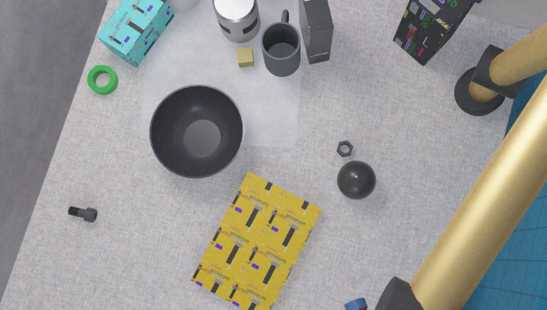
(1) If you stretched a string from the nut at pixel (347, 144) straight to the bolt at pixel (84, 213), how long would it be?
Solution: Approx. 473 mm.
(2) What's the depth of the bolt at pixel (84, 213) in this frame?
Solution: Approx. 1076 mm.
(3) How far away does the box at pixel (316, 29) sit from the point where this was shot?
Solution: Approx. 953 mm.
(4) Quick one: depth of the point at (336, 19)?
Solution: Approx. 1132 mm.
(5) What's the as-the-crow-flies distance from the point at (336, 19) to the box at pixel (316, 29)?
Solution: Approx. 194 mm.
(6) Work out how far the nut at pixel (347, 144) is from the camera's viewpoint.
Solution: Approx. 1084 mm.
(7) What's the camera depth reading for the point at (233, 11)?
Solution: Approx. 1026 mm.
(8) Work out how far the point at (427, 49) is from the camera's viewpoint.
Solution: Approx. 1037 mm.
